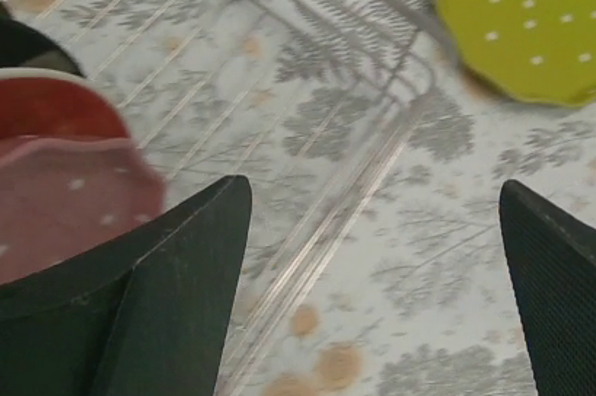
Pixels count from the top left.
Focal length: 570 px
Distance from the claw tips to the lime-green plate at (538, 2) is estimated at 401 mm.
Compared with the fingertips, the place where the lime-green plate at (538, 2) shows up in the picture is higher.
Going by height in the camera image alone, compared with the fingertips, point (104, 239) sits lower.
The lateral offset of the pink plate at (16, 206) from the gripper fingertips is 162 mm left.
